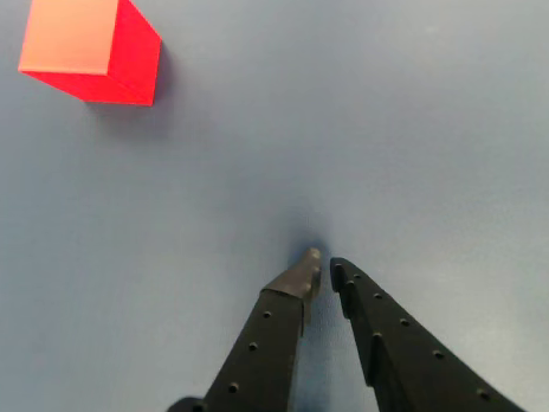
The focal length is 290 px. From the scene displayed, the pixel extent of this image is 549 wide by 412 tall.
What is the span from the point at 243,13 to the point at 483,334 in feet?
0.62

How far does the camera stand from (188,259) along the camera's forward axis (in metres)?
0.14

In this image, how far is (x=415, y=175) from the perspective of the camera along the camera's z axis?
0.14m

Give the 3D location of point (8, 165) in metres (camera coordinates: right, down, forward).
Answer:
(-0.136, -0.021, 0.149)

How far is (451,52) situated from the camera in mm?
135

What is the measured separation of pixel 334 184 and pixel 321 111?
0.04 meters

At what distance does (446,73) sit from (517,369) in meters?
0.14

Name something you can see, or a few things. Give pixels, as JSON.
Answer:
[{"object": "cube", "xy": [90, 46]}]

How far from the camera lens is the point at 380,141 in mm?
137

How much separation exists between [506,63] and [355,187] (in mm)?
97

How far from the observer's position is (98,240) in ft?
0.48

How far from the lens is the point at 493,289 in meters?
0.13

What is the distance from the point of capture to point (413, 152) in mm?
136

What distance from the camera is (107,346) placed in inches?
5.66

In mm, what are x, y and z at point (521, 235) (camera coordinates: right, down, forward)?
(112, 13, 132)
